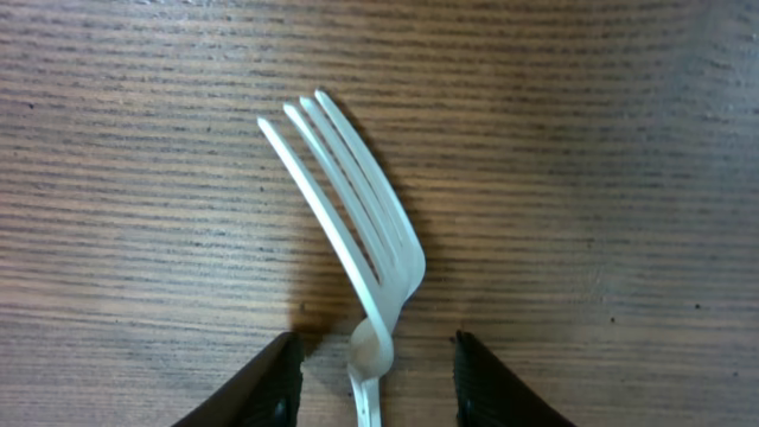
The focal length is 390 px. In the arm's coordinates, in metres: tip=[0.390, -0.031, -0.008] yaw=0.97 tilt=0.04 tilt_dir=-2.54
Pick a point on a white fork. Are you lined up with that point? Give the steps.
White fork: at (386, 290)
Going straight down, the gripper lands at: (375, 350)
Gap right in the picture ~ 0.003 m
Gap up in the picture ~ 0.019 m
Picture right, in the arm's axes = (cos(yaw), sin(yaw)) = (cos(0.97), sin(0.97)) = (0.565, 0.825)
Picture up, in the arm's axes = (-sin(yaw), cos(yaw)) = (-0.825, 0.565)
Move = gap right * picture right + gap up * picture up = 0.003 * (0.565, 0.825) + 0.019 * (-0.825, 0.565) = (-0.014, 0.013) m
New position = tip + move = (0.390, -0.031) + (-0.014, 0.013) = (0.376, -0.018) m
Distance to move = sqrt((-0.014)**2 + 0.013**2) = 0.019 m
Lined up (within 0.02 m)? 0.019 < 0.02, so yes
